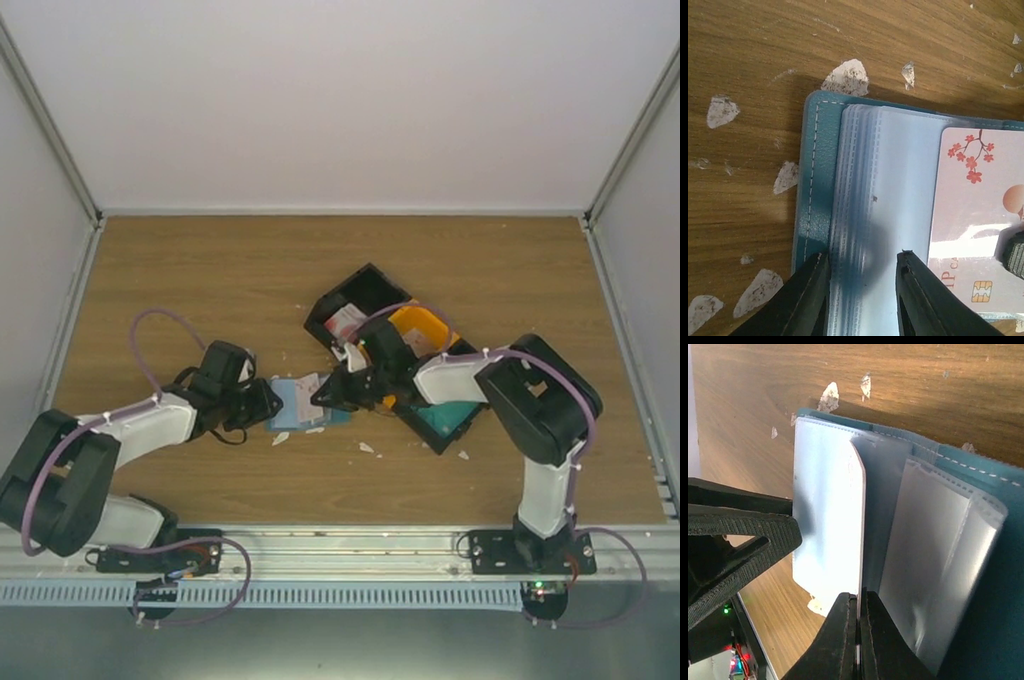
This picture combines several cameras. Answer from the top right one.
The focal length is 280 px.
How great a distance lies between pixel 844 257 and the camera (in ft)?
0.299

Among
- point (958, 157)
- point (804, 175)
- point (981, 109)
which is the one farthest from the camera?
point (981, 109)

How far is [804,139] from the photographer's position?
0.086 meters

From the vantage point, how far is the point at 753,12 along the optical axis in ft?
0.256

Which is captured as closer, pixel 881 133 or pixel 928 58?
pixel 881 133

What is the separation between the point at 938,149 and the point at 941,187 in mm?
15

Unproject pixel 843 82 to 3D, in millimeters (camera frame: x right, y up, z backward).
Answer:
(-4, 30, -96)

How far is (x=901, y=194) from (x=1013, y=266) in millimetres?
63

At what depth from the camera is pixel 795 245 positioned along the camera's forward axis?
0.088 m

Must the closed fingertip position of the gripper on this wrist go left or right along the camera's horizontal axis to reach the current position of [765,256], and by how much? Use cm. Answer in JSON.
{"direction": "left", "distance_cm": 3.2}

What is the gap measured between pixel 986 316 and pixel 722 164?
4.93 inches

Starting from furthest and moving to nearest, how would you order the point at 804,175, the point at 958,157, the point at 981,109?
the point at 981,109
the point at 958,157
the point at 804,175

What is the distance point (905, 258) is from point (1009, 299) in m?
0.072

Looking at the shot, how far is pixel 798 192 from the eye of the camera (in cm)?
8.7

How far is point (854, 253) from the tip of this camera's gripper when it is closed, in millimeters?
8

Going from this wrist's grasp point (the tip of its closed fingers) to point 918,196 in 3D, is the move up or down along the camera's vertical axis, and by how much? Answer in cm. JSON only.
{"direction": "up", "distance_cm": 2.5}

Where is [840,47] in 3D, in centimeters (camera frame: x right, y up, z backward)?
(-0.5, 4.1, -9.3)

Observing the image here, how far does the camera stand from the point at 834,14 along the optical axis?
91 millimetres

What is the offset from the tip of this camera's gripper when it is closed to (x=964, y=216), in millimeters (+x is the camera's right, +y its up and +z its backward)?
(42, 15, -16)

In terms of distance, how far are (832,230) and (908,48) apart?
76 millimetres

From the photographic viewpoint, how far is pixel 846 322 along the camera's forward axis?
94 millimetres

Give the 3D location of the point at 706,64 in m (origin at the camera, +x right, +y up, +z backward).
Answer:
(-0.040, 0.028, -0.074)

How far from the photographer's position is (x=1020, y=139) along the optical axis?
0.359 feet

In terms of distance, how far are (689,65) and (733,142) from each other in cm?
2.2

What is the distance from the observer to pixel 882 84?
0.104m

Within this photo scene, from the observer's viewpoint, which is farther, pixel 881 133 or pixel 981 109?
pixel 981 109

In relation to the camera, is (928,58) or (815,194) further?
(928,58)
